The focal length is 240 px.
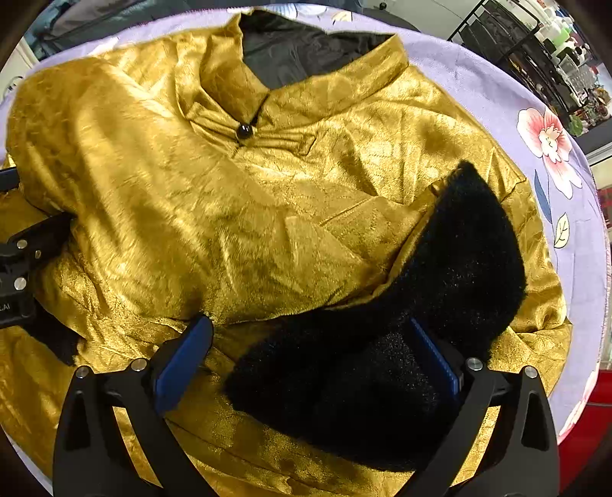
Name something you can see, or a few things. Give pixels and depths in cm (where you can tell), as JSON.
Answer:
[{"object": "purple flowered cloth", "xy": [478, 77]}, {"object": "black fur cuff", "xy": [440, 298], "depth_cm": 10.5}, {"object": "single black knot button", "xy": [245, 131]}]

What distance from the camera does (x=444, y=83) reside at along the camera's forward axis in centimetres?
16.0

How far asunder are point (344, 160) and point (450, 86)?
162 mm

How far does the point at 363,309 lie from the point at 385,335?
0.062 ft

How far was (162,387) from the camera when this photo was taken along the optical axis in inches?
2.31

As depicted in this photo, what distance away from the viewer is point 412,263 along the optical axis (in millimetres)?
108

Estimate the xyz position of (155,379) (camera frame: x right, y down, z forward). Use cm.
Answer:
(-5.0, 4.4, 5.9)

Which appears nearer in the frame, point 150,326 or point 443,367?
point 443,367

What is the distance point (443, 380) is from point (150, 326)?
0.15m

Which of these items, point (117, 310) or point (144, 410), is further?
point (117, 310)

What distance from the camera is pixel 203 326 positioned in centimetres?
9.6

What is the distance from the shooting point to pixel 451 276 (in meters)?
0.10

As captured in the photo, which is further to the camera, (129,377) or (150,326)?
(150,326)

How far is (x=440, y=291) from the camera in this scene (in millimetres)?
105

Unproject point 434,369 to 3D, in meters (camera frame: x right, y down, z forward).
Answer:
(0.052, 0.049, 0.075)

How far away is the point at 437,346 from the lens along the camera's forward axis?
0.261 feet

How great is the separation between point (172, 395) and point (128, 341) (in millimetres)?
77

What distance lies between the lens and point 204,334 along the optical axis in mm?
95
